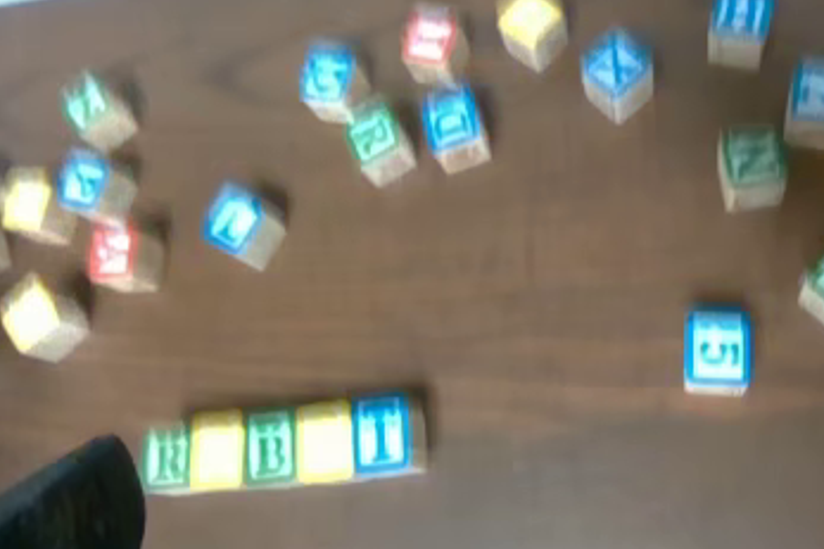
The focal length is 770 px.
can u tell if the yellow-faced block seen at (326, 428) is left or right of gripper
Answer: Confirmed: left.
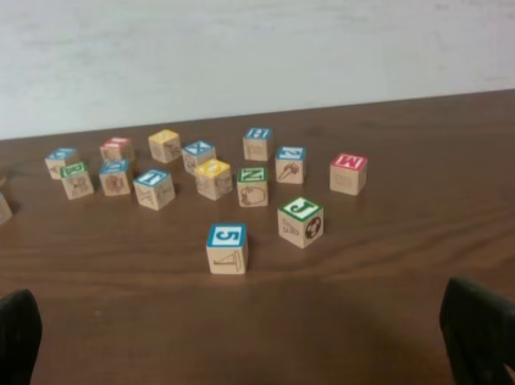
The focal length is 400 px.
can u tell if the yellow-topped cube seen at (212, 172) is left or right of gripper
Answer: Confirmed: left.
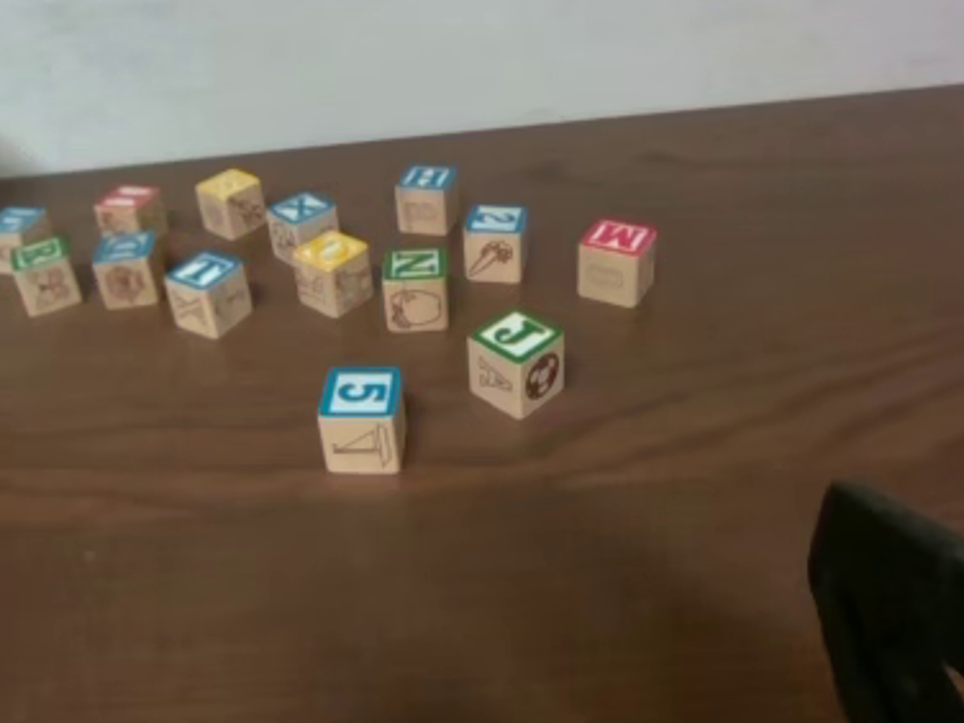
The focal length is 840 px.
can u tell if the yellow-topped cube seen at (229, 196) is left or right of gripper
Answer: Confirmed: left.
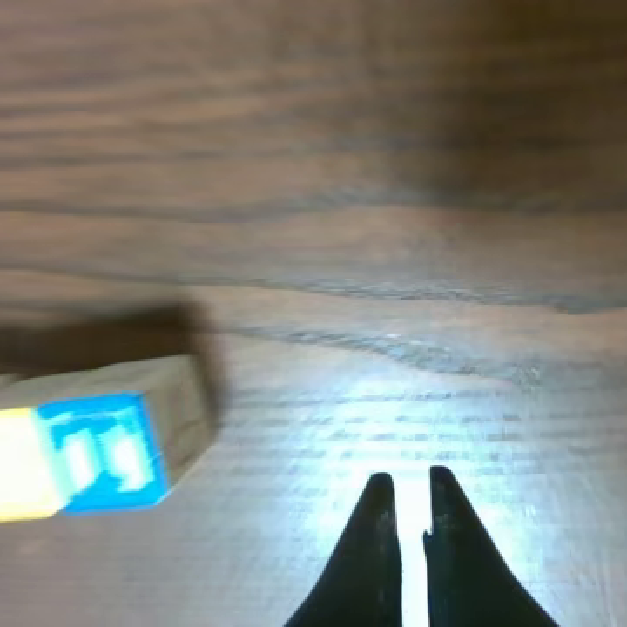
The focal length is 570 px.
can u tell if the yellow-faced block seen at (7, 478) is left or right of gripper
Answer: Confirmed: left.
